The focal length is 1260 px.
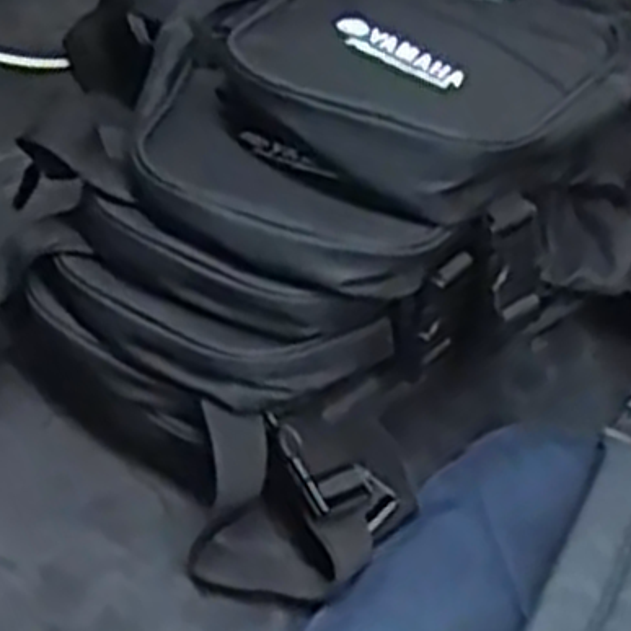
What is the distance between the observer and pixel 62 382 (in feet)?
2.070

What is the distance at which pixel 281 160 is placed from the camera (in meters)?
0.573

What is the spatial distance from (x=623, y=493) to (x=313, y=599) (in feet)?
0.529

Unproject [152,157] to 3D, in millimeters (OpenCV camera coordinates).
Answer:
(-69, -66, 535)

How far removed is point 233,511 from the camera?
1.790 feet

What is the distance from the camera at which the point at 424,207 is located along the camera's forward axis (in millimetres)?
530

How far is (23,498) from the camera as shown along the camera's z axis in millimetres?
575

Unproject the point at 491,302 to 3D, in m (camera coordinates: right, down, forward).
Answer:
(0.079, -0.005, 0.571)

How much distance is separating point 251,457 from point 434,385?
142 mm

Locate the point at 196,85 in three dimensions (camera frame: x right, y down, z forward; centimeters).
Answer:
(-5.7, -10.9, 60.9)

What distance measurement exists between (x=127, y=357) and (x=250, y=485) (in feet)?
0.258

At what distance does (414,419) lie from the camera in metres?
0.648

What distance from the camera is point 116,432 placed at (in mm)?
610

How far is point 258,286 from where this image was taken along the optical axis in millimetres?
530

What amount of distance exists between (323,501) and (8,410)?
183 mm

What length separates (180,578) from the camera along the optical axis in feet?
1.805
